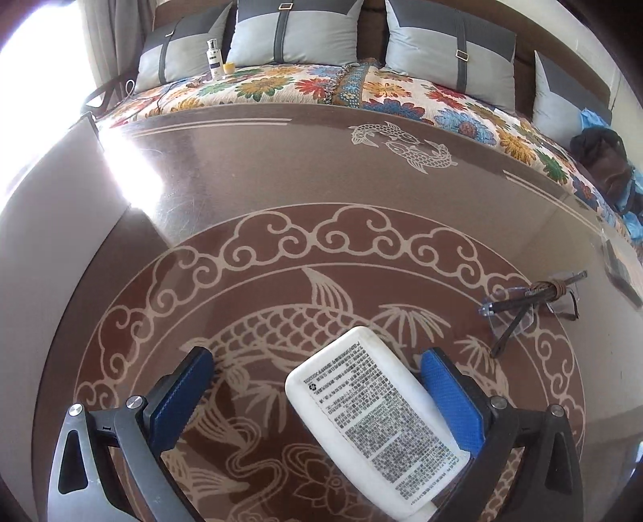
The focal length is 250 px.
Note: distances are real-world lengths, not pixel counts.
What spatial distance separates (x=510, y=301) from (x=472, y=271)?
0.041 meters

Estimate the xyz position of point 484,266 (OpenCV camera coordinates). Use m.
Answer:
(0.115, -0.008, 0.140)

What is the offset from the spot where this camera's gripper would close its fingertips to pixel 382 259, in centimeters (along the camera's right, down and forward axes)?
(4.0, -4.6, 1.1)

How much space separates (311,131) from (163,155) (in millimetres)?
168

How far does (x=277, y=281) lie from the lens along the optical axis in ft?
0.442

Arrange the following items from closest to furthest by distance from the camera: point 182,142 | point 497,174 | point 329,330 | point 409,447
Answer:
point 409,447 → point 329,330 → point 497,174 → point 182,142

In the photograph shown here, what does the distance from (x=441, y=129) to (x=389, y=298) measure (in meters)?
0.262

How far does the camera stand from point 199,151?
212 millimetres

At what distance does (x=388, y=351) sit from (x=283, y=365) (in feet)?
0.162

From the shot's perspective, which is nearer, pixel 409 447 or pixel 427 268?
pixel 409 447

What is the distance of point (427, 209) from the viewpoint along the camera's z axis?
0.165 meters

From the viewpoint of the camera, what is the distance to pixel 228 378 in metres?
0.108

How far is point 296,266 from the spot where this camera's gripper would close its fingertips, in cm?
4.4

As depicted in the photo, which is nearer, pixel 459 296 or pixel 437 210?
pixel 459 296

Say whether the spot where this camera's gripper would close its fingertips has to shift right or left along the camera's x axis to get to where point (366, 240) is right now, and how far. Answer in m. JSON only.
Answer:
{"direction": "right", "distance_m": 0.032}

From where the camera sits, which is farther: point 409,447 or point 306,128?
point 306,128

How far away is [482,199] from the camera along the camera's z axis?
17.5 centimetres

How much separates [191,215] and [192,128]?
18.0 cm

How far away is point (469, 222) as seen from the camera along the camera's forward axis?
6.27 inches

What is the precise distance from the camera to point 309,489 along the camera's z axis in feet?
0.266

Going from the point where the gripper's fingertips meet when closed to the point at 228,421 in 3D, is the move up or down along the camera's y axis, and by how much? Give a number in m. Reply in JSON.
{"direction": "down", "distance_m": 0.033}

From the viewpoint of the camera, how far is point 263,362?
0.369ft

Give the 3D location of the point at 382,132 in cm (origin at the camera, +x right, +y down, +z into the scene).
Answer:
(7.2, -15.6, 22.5)

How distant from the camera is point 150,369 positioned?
0.107 meters

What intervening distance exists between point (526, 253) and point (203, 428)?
0.248 m

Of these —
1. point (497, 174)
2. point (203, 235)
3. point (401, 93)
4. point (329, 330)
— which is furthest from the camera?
point (401, 93)

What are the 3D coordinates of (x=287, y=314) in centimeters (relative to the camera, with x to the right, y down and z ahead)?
(-1.4, 1.9, 12.5)
